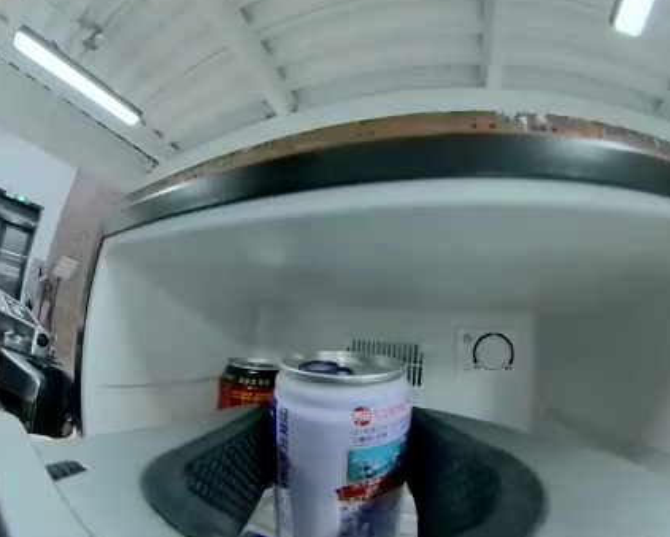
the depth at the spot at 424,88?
156.0 cm
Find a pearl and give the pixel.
no pearl visible
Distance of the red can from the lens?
19.0 cm
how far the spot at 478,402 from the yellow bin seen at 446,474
can't see any yellow bin
